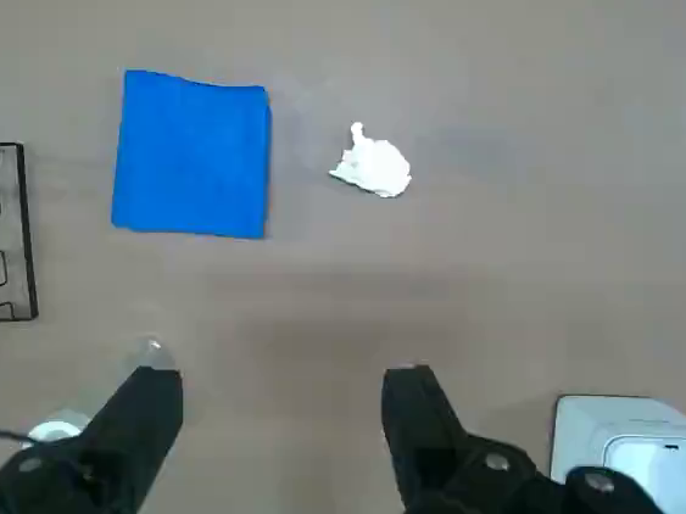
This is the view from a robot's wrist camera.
**Question:** Estimate the blue folded cloth's real width, not how big it looks in the image.
**Answer:** 18.2 cm

**Question:** Camera-to-blue folded cloth range?
**Answer:** 56.3 cm

**Question:** Give me the range from the camera to the stainless steel trash bin.
**Answer:** 50.4 cm

**Question:** Could you tell me how far apart the crumpled white used tissue at pixel (373, 167) and the stainless steel trash bin at pixel (626, 436) really are?
**Answer:** 40.6 cm

